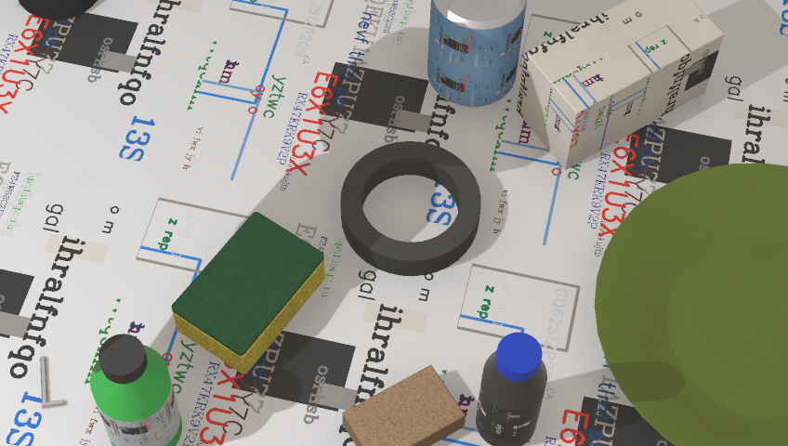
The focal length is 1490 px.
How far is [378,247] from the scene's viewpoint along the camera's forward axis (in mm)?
1122

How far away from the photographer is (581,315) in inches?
44.18

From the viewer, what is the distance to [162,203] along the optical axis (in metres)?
1.168

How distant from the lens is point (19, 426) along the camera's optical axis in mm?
1069

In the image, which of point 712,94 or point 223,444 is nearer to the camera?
point 223,444

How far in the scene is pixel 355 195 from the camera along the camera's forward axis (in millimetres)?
1146

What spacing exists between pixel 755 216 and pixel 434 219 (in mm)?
250

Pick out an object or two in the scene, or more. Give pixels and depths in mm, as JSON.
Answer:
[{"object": "sponge", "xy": [249, 292], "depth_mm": 1085}]

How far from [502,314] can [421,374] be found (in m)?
0.090

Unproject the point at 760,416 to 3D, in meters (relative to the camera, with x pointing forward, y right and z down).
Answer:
(1.077, 0.266, 0.140)

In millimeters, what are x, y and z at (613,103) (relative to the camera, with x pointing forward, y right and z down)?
(1145, 169, -92)

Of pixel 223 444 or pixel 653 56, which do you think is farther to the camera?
pixel 653 56

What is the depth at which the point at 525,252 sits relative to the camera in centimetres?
115.0

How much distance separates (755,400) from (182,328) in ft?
1.388

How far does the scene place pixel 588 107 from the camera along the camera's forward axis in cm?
112.5

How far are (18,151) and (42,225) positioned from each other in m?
0.074

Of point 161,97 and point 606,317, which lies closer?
point 606,317

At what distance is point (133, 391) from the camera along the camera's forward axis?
0.976 meters
